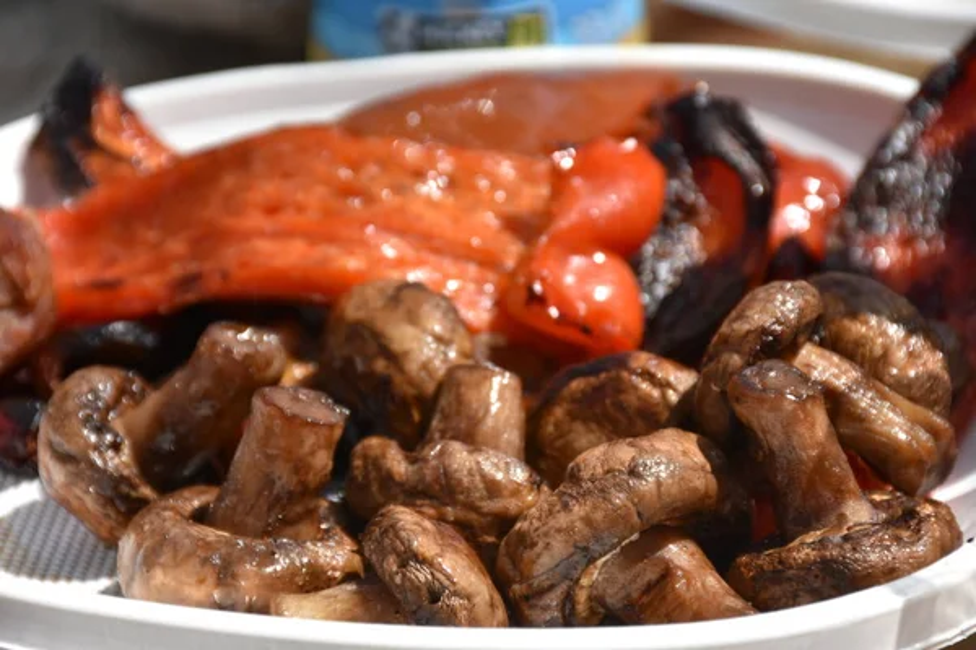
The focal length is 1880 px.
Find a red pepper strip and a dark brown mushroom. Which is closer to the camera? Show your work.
Red pepper strip: at (300, 225), depth ~ 40.2 cm
Dark brown mushroom: at (610, 514), depth ~ 32.8 cm
Compare the depths: 32.8 < 40.2
Answer: dark brown mushroom
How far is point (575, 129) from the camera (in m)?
0.454
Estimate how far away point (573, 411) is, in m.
0.358
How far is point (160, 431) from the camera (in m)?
0.365
